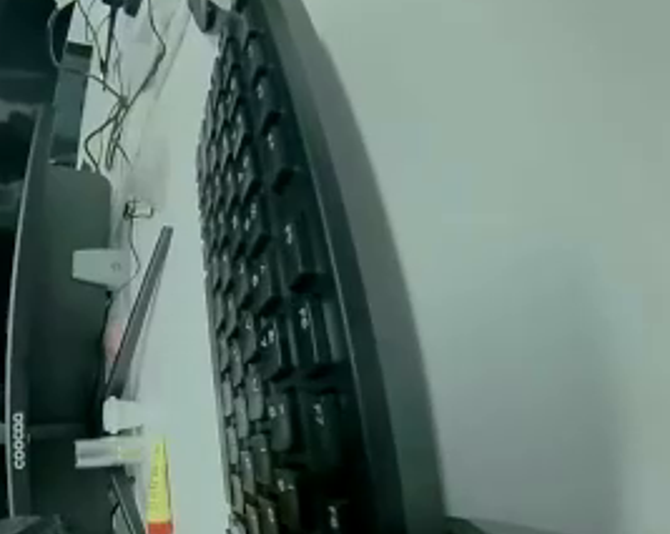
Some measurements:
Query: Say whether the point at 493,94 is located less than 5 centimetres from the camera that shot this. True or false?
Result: False.
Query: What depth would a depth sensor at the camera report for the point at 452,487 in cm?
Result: 10.2
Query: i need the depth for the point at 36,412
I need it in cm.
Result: 25.8
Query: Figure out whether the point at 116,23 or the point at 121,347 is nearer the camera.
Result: point at 121,347
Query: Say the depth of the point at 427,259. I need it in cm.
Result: 12.2
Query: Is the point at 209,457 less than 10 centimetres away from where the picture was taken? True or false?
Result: False.
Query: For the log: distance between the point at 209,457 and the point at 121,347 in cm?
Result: 15.2
